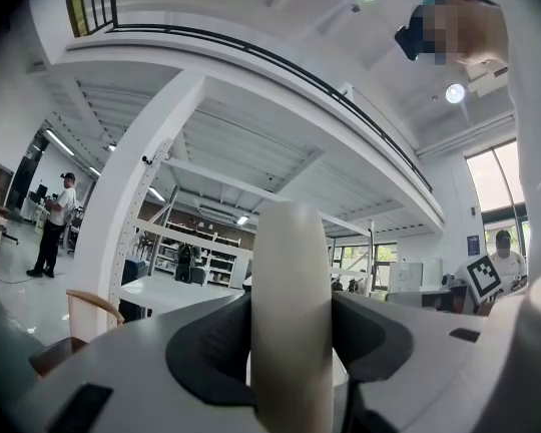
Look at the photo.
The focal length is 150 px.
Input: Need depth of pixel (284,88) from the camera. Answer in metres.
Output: 1.16 m
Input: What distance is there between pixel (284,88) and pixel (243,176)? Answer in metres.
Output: 1.92 m
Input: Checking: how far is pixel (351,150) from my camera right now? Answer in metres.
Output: 1.36 m
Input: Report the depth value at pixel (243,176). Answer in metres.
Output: 2.94 m
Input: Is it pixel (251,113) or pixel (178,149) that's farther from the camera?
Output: pixel (178,149)
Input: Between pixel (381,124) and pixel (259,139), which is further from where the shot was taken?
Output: pixel (381,124)
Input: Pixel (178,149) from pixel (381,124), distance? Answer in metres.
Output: 4.20 m
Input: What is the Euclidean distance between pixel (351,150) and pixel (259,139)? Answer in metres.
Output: 1.17 m
